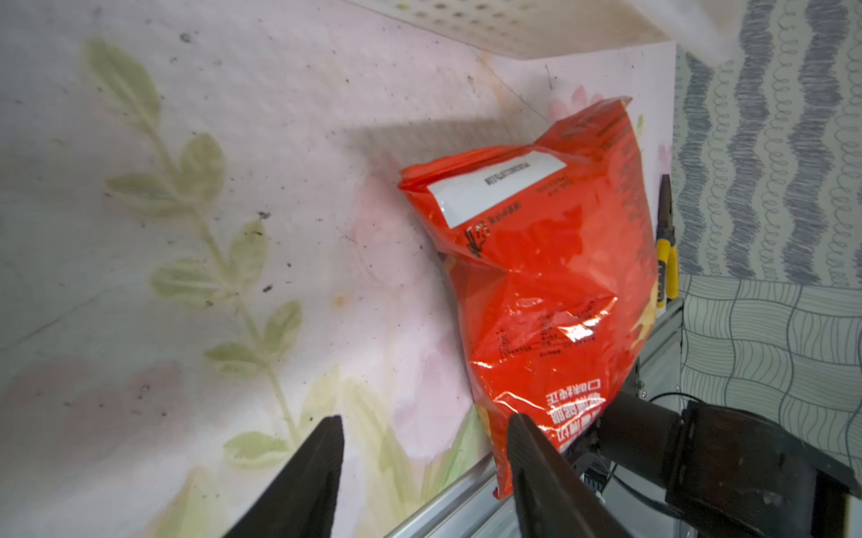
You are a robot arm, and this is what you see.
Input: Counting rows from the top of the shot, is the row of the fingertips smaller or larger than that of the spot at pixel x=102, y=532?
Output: The row number is smaller for the fingertips.
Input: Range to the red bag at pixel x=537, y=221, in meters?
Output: Maybe 0.131m.
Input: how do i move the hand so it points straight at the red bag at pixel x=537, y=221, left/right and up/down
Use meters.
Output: Approximately 0.048m to the right and 0.044m up.
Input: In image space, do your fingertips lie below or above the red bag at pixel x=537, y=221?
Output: In the image, the fingertips are below the red bag at pixel x=537, y=221.
